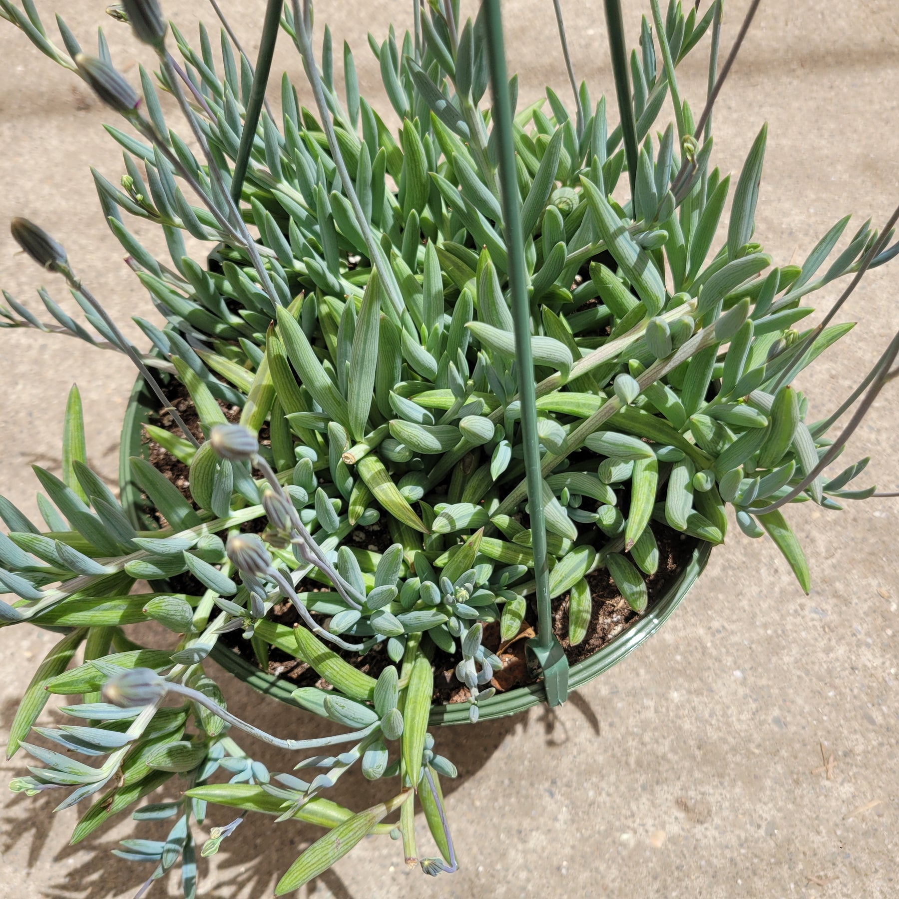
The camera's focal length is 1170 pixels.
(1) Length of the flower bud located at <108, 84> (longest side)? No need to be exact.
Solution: 22 millimeters
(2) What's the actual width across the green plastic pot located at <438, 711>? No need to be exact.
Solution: 213 millimeters
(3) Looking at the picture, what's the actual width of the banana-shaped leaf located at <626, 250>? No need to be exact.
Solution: 10 millimeters
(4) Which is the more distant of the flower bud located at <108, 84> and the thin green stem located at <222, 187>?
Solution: the thin green stem
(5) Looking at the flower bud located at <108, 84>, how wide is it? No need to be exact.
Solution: 9 millimeters
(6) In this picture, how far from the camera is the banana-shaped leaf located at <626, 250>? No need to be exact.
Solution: 452 millimeters
